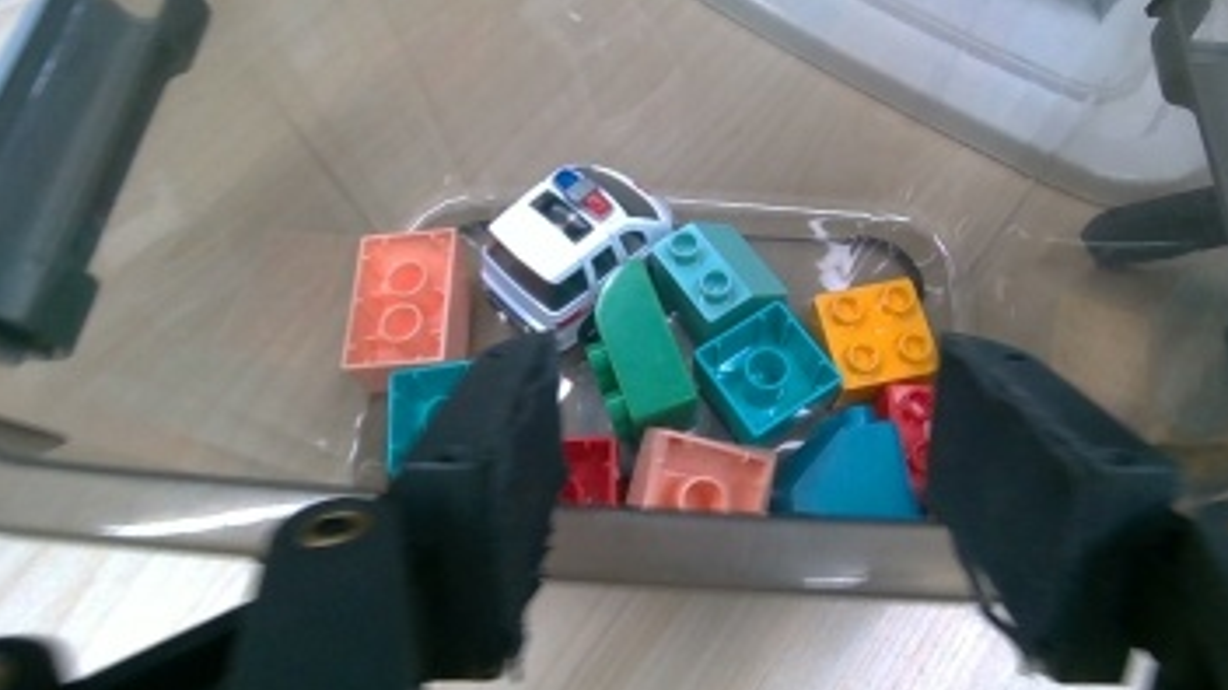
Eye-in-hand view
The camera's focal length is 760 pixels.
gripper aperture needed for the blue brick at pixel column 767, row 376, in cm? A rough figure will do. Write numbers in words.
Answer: three centimetres
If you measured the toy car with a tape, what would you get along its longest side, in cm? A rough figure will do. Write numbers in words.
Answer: six centimetres
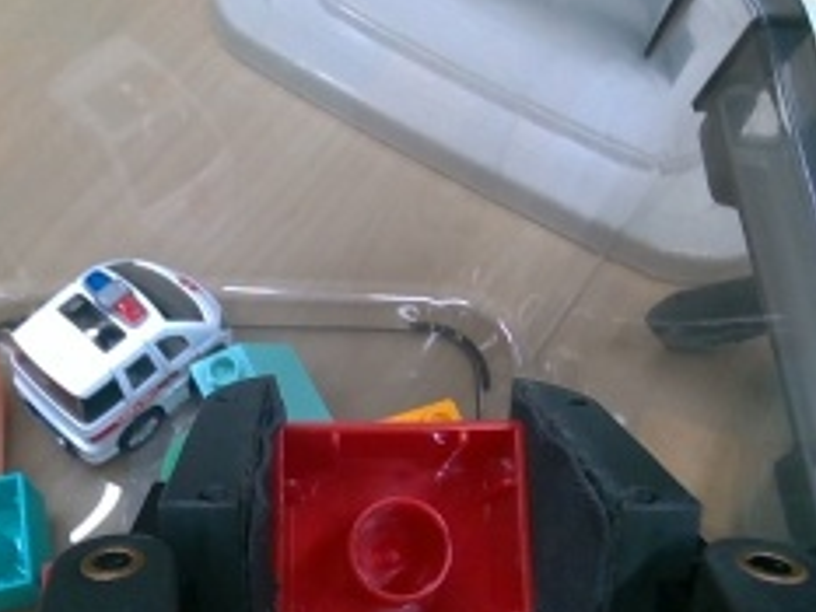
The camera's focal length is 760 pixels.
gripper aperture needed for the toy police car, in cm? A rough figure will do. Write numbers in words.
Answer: six centimetres
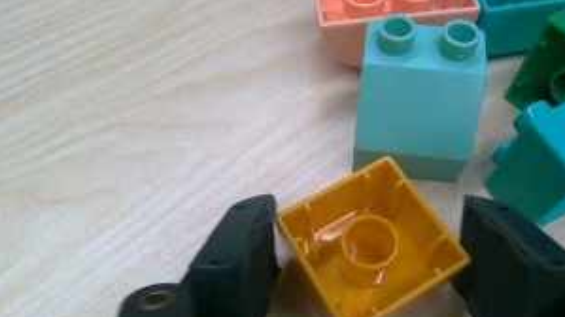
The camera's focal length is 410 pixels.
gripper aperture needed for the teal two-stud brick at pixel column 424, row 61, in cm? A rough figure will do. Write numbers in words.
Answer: three centimetres
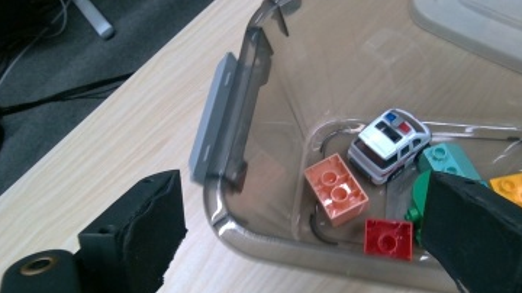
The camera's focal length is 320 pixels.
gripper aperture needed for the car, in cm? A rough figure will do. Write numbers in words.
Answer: six centimetres
